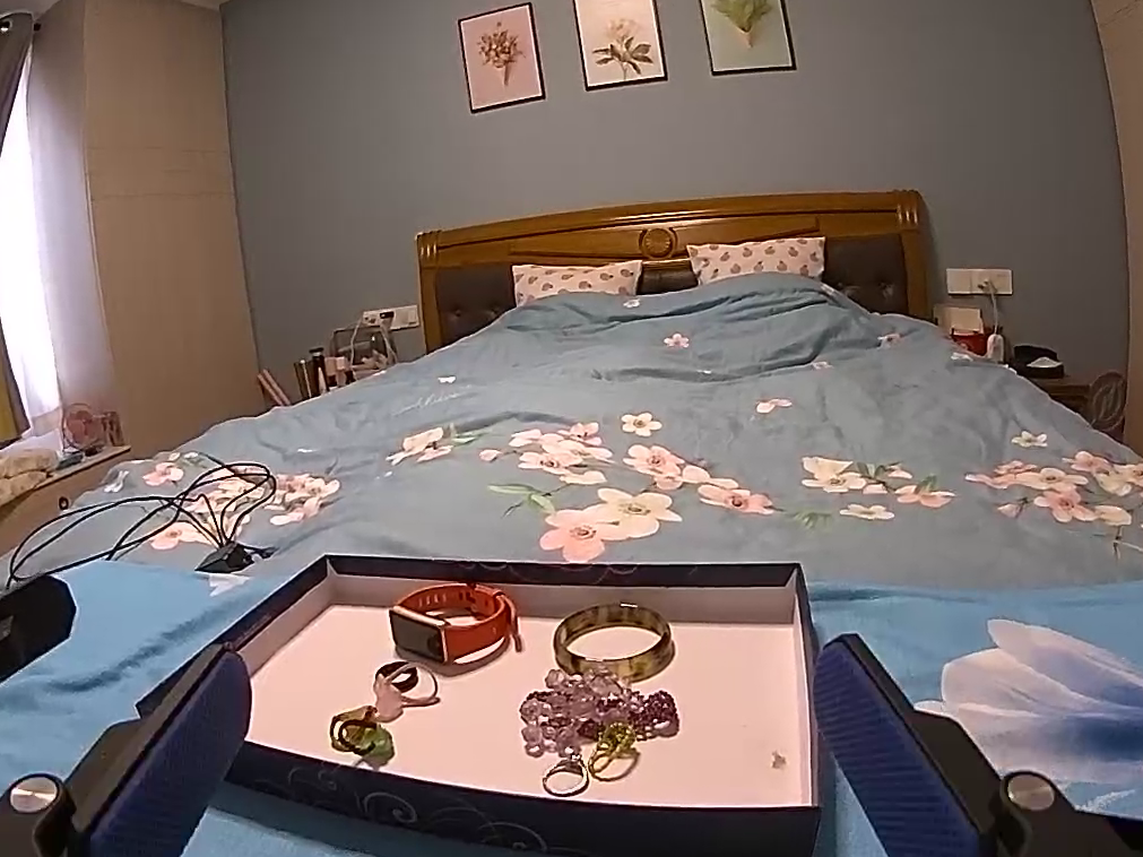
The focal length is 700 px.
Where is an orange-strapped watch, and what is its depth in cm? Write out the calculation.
Pixel: (421, 631)
Edge pixels: (392, 632), (516, 612)
Span in the image = √((516 − 392)² + (632 − 612)²) = 126 px
Actual span ≈ 6.9 cm
Depth = focal length × actual span / span in the image = 700 × 6.9 / 126 = 38.3 cm
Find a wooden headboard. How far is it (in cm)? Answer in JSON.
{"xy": [873, 233], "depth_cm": 196.3}
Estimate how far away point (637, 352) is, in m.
1.587
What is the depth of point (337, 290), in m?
2.777
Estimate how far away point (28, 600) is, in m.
0.136
